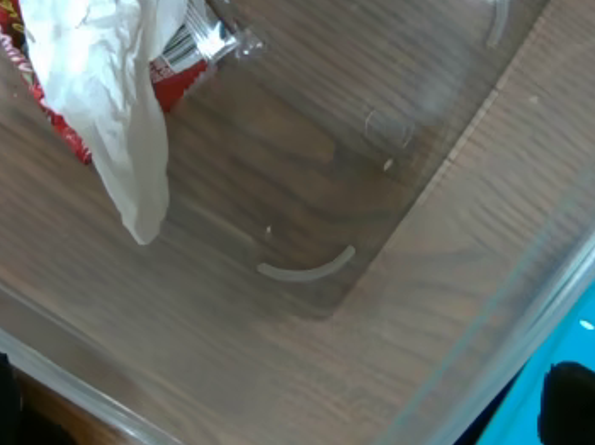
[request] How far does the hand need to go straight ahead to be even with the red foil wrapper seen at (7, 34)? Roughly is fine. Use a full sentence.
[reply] The axial distance from the jaws to the red foil wrapper seen at (7, 34) is 11cm.
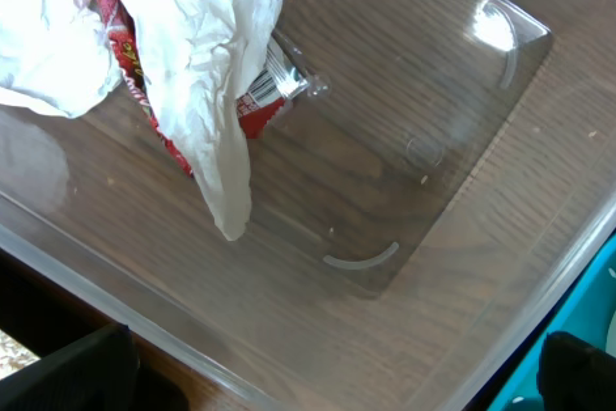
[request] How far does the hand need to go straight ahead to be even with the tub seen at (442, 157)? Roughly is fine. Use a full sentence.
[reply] The axial distance from the jaws to the tub seen at (442, 157) is 13cm.
